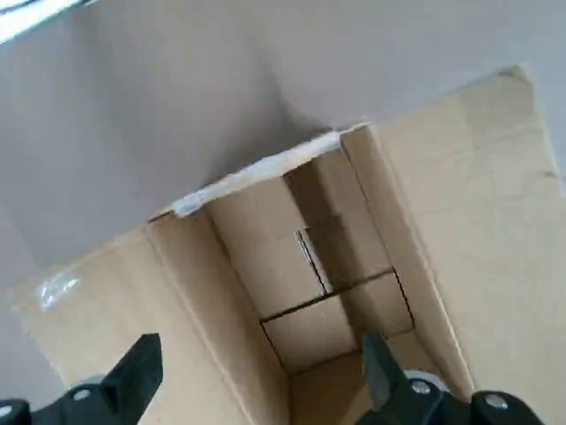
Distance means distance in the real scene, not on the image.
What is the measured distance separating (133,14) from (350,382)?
1.982 ft

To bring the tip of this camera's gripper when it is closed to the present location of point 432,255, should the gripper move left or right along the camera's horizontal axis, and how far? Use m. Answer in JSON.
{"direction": "right", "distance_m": 0.149}

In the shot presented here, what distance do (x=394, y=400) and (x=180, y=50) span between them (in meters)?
0.509

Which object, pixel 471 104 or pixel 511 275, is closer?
pixel 471 104

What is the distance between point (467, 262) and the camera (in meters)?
0.316

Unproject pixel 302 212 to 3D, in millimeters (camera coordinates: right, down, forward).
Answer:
(28, -3, 521)

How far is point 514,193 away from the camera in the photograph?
28.7cm

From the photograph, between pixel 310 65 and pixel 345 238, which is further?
pixel 345 238

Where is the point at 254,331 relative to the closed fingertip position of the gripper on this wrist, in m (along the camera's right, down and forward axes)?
(-0.036, 0.119, 0.348)

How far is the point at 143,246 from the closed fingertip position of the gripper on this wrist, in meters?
0.202

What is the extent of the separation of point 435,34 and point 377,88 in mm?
106

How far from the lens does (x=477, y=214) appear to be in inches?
11.85

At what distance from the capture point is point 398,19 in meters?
0.468

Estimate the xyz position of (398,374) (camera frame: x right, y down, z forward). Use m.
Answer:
(0.035, 0.050, 0.105)

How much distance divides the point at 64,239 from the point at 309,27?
48.5 centimetres

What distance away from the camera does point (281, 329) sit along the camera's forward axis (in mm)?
559

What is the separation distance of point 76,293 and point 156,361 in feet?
0.758

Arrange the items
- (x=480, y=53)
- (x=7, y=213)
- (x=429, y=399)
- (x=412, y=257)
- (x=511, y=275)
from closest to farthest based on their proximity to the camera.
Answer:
(x=429, y=399) → (x=511, y=275) → (x=412, y=257) → (x=480, y=53) → (x=7, y=213)

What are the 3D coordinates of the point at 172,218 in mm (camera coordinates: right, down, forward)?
(-124, 5, 377)

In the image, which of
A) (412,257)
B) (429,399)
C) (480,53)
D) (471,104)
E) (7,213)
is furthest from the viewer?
(7,213)

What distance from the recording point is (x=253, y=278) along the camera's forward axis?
542 mm

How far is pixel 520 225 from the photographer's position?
295 mm

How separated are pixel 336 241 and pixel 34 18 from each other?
0.533 metres

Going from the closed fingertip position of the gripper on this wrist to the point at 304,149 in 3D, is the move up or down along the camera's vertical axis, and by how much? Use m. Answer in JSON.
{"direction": "up", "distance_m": 0.114}

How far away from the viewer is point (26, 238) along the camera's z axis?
1.744 ft

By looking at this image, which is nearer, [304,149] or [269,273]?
[304,149]

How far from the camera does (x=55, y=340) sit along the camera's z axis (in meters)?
0.323
